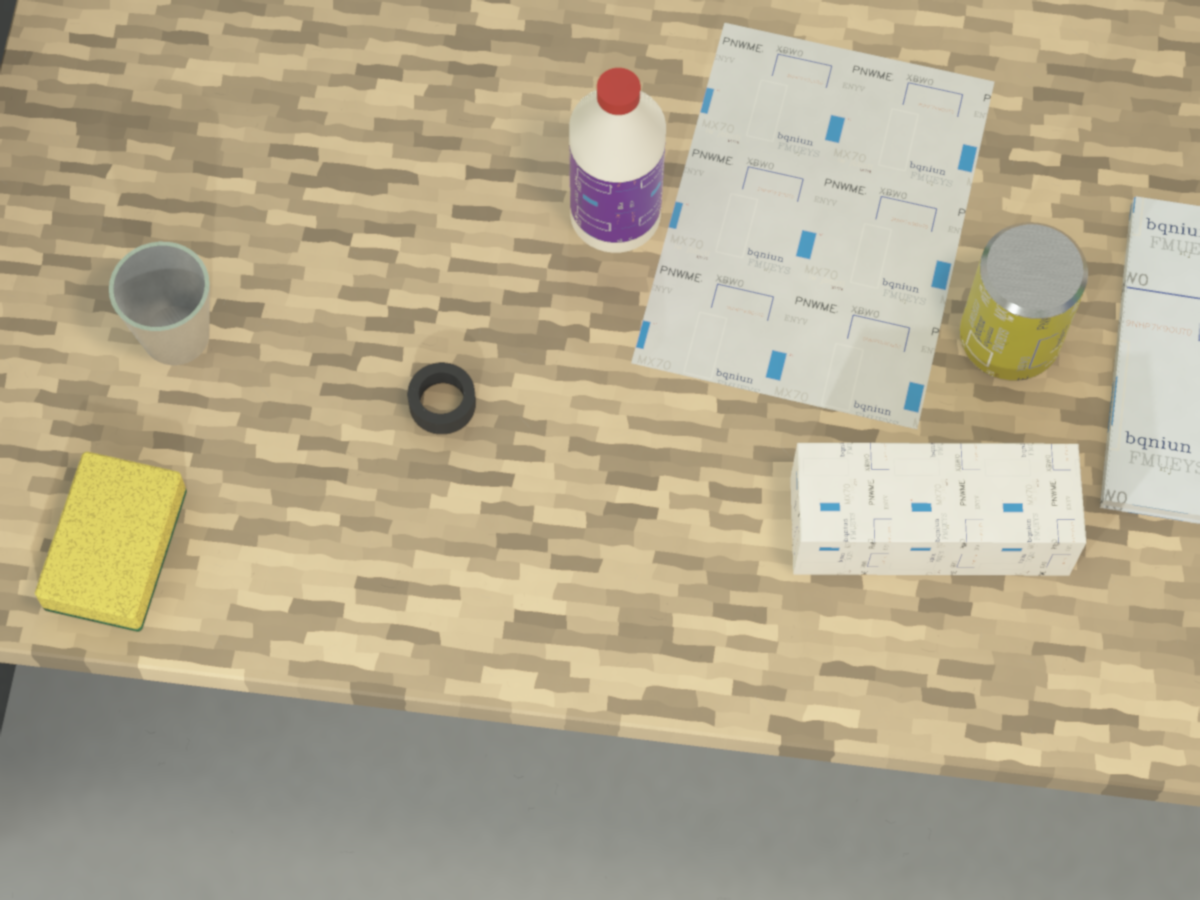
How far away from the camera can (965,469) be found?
1.705 meters

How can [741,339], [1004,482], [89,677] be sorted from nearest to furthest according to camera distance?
[1004,482] < [741,339] < [89,677]

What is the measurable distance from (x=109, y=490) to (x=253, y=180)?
276 mm

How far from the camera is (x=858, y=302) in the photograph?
1.826 metres

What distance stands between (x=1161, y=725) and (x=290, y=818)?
2.985 ft

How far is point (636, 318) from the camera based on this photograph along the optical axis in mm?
1820

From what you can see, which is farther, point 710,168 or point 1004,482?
point 710,168

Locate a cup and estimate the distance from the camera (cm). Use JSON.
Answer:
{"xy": [164, 300], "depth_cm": 180.9}

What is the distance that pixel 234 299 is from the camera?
1824 millimetres

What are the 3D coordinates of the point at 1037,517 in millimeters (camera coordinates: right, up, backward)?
(295, -46, -1691)

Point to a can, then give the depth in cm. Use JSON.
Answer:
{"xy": [1023, 300], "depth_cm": 170.5}

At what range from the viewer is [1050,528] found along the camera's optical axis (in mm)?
1688

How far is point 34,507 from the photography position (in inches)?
69.26

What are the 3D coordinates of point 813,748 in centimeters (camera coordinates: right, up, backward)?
(14.4, -20.2, -169.6)

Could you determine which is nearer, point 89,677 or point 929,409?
point 929,409

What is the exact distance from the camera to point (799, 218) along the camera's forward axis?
185.3 centimetres

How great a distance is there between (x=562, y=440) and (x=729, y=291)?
0.170m

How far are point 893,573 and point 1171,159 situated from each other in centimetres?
40.0

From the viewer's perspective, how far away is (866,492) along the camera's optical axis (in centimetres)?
169.7
